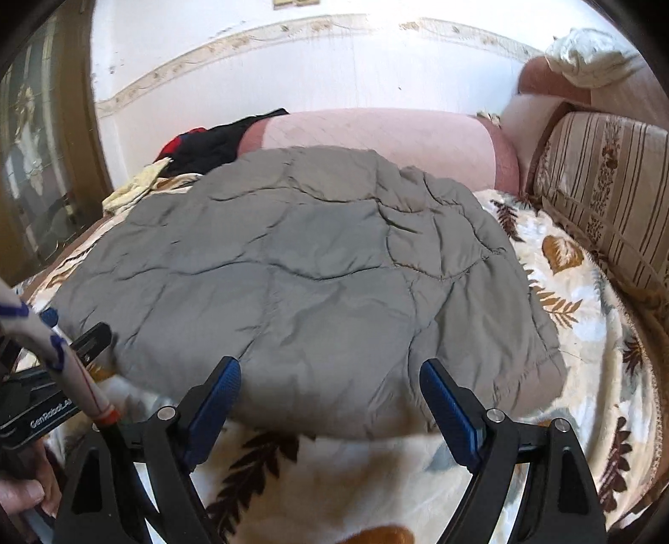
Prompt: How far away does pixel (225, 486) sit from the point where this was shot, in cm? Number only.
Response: 12.7

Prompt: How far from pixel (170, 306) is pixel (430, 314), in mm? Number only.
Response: 188

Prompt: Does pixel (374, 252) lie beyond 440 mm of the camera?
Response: No.

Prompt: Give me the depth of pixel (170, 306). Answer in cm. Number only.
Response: 16.4

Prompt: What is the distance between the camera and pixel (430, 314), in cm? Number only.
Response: 17.0

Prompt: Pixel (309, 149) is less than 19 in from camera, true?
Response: Yes.

